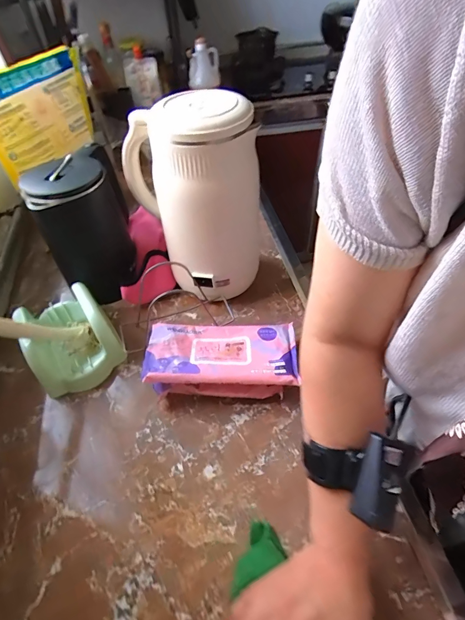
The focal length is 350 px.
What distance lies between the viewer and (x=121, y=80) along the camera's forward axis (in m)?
1.210

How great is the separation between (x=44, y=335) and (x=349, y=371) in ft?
1.343

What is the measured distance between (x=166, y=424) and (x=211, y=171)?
0.338 meters

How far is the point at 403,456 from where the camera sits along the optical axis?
28.6cm

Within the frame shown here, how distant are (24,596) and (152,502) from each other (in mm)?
152

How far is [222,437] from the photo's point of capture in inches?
18.22

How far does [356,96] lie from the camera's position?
7.29 inches

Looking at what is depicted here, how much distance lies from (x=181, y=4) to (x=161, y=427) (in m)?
1.282

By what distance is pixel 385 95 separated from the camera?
0.566 feet

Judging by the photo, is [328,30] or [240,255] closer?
[240,255]

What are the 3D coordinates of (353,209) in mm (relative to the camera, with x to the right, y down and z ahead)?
(75, -62, 220)

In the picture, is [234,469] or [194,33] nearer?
[234,469]

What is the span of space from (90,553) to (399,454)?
346mm

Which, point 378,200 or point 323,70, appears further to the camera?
point 323,70

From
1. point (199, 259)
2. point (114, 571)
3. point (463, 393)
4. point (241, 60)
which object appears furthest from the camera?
point (241, 60)

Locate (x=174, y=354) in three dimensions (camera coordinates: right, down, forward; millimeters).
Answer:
(-80, 62, 483)

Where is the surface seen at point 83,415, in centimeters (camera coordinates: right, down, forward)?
(-21.4, 15.2, 49.5)

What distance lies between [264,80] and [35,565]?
1554 mm

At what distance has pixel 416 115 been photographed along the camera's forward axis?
0.540 ft

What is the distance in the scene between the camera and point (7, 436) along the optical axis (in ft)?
1.563

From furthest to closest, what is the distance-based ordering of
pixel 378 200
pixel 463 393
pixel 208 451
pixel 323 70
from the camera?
pixel 323 70, pixel 208 451, pixel 463 393, pixel 378 200

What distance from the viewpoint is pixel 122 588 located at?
0.361 metres

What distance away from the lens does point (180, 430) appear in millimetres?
472
